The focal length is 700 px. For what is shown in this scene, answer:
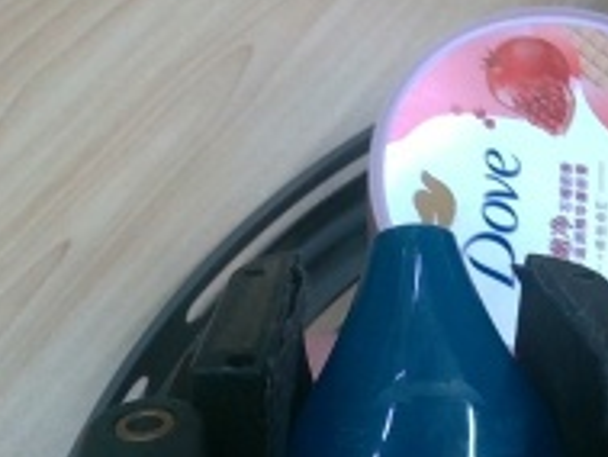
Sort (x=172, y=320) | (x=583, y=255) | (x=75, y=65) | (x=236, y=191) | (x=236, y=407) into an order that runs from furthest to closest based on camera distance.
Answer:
(x=75, y=65) → (x=236, y=191) → (x=172, y=320) → (x=583, y=255) → (x=236, y=407)

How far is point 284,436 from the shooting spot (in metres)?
0.086

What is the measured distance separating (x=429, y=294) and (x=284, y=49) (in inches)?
7.69

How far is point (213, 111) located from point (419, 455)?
0.200 metres

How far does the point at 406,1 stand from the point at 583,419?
8.88 inches

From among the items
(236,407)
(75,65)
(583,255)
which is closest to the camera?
(236,407)

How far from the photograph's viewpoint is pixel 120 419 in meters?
0.074

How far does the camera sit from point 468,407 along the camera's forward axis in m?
0.083

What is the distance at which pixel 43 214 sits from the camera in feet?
0.827

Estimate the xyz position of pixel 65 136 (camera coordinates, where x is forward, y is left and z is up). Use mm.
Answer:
(263, 86, 33)

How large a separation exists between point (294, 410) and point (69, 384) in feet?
0.519

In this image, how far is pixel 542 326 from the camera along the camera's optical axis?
0.308 feet

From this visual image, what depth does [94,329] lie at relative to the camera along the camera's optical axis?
0.236m

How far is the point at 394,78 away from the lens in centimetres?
26.4

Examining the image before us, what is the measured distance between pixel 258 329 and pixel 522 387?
3.5 cm

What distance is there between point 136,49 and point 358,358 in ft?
0.702

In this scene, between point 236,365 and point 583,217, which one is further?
point 583,217

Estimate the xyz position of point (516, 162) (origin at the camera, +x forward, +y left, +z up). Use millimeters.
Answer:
(170, -52, 16)

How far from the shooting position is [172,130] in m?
0.261

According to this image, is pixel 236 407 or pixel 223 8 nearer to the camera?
pixel 236 407

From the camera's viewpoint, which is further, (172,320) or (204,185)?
(204,185)

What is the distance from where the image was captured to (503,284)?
16.0cm

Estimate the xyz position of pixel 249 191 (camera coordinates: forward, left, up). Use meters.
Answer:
(0.251, 0.019, 0.013)
